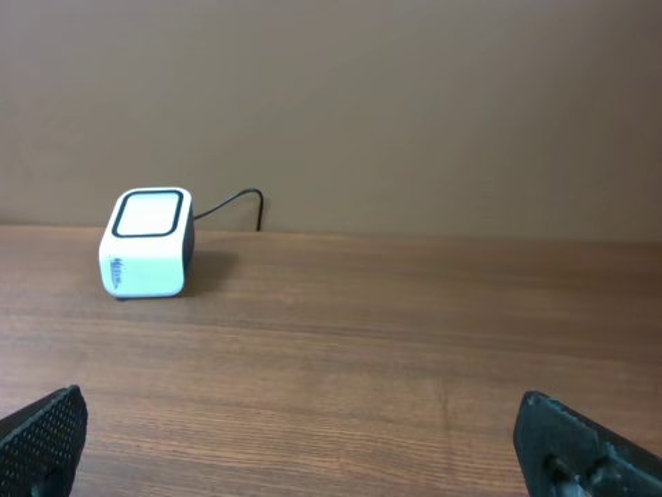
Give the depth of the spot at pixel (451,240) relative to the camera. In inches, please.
24.2 in

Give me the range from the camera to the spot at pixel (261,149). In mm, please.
591 mm

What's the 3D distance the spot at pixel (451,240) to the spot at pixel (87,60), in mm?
532 mm

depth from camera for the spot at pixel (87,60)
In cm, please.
55.0 cm

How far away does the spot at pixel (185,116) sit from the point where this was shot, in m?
0.576 m

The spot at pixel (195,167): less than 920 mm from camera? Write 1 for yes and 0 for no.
1

